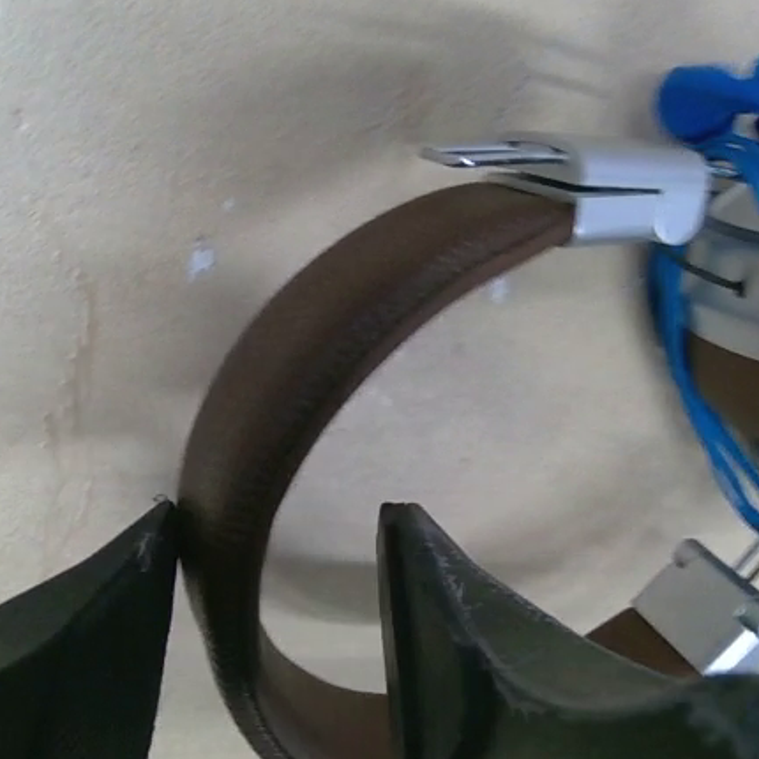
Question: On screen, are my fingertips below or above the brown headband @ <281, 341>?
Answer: below

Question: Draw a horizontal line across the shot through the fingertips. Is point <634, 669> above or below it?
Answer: below

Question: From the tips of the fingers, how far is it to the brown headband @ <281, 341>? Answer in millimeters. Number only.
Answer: 46

